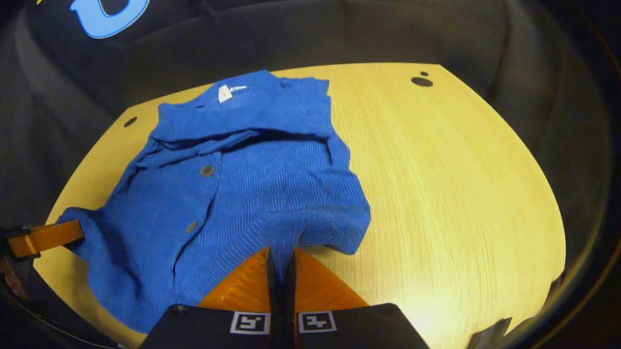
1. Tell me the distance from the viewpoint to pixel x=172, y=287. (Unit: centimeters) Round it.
18
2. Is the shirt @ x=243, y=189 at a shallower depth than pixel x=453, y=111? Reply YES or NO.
YES
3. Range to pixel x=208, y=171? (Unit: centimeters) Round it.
30
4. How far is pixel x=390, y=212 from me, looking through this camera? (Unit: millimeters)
243
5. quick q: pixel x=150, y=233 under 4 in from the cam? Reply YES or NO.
NO
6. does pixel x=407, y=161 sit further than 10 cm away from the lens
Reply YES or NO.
YES
